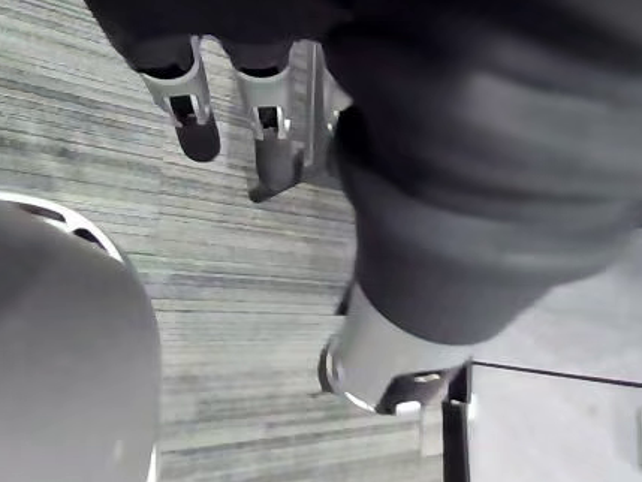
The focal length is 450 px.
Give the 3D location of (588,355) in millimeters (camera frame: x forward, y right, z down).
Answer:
(693, 411, 176)

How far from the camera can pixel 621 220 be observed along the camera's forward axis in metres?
0.068

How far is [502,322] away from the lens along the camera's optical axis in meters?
0.096

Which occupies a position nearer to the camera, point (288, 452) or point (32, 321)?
point (32, 321)

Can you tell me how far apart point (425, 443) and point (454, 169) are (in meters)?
0.827

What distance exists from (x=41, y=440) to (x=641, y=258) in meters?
0.754

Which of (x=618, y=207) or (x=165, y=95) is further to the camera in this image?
(x=165, y=95)

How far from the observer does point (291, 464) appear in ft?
2.116

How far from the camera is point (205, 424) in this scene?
0.579 m

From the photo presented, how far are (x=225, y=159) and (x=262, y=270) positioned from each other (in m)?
0.162

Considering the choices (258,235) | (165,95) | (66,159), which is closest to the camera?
(165,95)

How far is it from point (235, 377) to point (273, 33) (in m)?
0.572

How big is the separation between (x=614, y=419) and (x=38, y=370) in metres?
0.774

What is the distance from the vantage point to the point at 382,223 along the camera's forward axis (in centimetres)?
8.0

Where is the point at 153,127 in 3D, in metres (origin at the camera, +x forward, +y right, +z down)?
(0.572, -0.209, -0.140)

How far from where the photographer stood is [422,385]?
0.414ft

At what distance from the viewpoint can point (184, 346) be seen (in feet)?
1.875

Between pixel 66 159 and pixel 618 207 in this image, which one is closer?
pixel 618 207

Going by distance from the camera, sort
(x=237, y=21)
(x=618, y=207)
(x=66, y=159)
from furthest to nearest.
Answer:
(x=66, y=159), (x=237, y=21), (x=618, y=207)

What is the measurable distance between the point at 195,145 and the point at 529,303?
14.2cm

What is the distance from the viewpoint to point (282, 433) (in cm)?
64.0

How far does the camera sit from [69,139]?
0.524 m

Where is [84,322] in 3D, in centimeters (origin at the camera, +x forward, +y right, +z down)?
(10.6, -5.4, 1.9)
